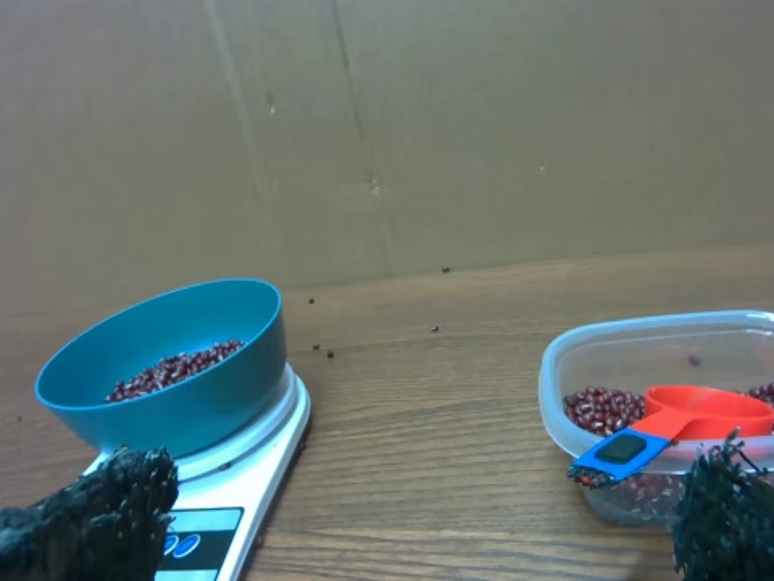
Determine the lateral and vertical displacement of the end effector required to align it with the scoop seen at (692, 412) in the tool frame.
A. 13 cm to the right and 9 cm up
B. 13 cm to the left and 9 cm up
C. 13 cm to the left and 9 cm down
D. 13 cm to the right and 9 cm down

D

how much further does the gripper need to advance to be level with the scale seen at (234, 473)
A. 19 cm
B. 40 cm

A

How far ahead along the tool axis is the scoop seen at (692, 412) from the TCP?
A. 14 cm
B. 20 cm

A

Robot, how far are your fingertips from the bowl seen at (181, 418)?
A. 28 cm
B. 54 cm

A

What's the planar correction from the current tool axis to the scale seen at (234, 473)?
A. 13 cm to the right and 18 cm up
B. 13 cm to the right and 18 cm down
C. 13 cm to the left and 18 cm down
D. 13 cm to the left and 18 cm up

C

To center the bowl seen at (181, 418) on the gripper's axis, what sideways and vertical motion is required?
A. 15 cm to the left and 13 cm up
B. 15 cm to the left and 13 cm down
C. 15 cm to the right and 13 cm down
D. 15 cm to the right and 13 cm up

B

